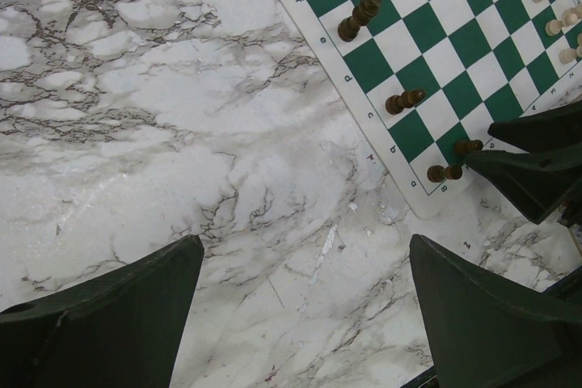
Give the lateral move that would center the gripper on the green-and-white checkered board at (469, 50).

Right by 15.6cm

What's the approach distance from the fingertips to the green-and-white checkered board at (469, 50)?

Roughly 25.4cm

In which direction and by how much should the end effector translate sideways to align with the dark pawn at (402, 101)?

Right by 7.7cm

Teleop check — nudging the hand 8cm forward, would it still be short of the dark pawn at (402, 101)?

Yes

